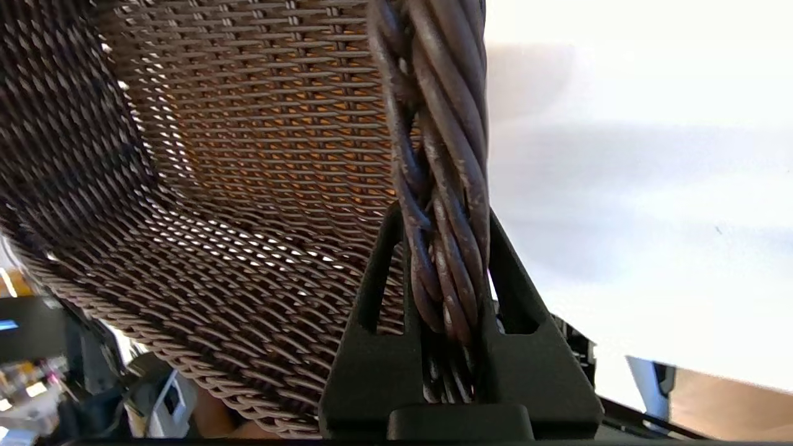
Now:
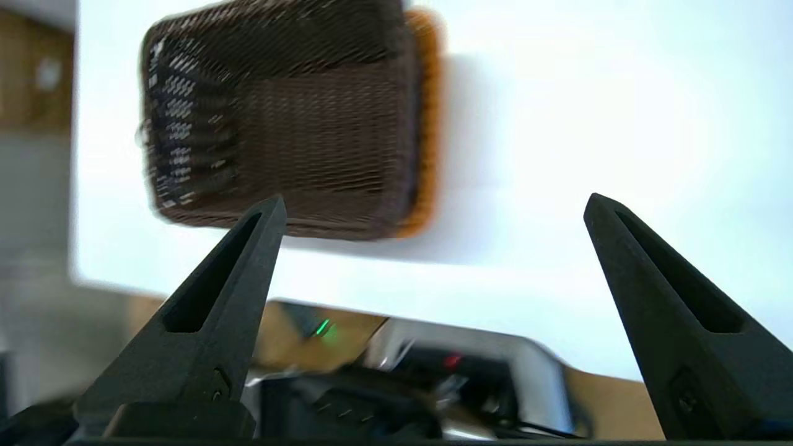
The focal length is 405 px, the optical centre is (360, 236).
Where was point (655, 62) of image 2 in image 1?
out of view
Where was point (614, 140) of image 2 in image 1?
[664, 47]
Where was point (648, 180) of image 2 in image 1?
[712, 100]
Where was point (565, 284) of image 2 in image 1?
[591, 237]
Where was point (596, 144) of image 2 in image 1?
[636, 57]
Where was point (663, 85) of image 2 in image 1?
out of view
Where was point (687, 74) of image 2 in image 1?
out of view
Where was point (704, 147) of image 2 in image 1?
out of view
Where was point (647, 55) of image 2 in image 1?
out of view
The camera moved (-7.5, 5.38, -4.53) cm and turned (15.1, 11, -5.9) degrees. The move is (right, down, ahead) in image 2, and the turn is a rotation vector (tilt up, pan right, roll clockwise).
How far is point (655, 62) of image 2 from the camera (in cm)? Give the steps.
Same point in image 1: out of view, so can't triangulate
Estimated depth ≈ 32.7 cm
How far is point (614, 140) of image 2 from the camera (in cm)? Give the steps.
Same point in image 1: (664, 47)
Lens distortion: too large to triangulate
Estimated depth ≈ 34.0 cm
